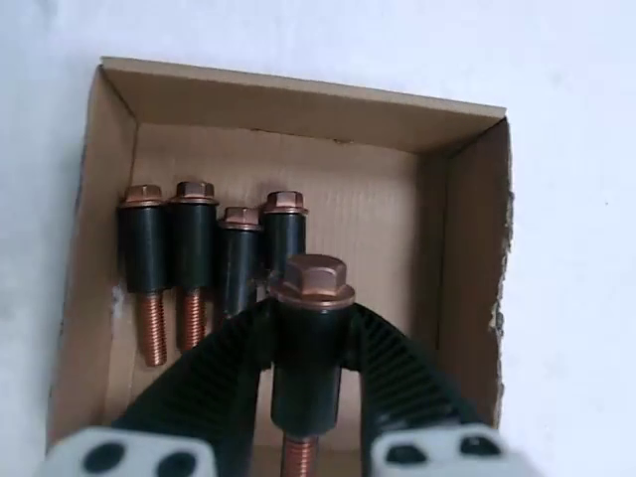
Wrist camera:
> When you look at this picture and think about how far things are from the camera, which would you say is nearer, the cardboard box at column 299, row 99 or point column 114, row 275?
the cardboard box at column 299, row 99
> Is distance camera to point column 46, row 132 smaller than 40 cm? Answer yes or no.
yes
> Could you estimate how much farther point column 384, row 163 is from the camera than point column 289, row 359, in cm?
8.1 cm
> Depth estimate for point column 622, row 107, please. Answer in cm.
22.8 cm
> is point column 201, row 311 nearer to camera compared to point column 408, row 363
Answer yes or no.
no
